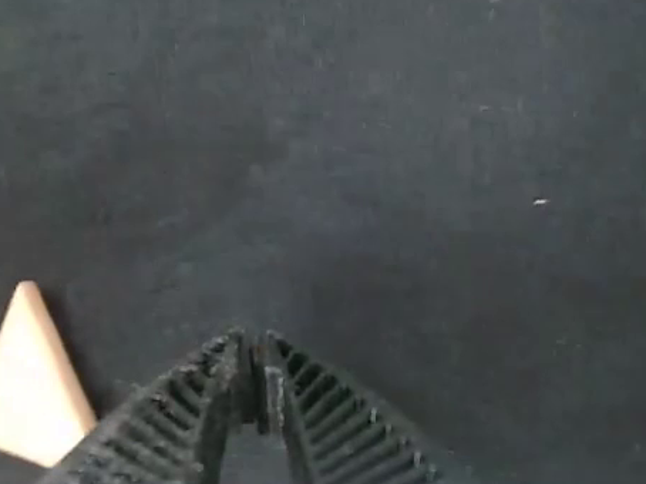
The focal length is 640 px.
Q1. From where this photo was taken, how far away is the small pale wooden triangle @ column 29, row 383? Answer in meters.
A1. about 0.143 meters

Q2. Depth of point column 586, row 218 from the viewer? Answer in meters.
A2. about 0.149 meters

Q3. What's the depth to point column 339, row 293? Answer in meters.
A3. about 0.148 meters

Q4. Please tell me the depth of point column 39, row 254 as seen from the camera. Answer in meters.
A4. about 0.148 meters

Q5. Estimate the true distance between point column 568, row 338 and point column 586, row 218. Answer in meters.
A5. about 0.027 meters

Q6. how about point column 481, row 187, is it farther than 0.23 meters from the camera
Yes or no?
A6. no

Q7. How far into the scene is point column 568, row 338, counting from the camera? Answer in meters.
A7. about 0.148 meters

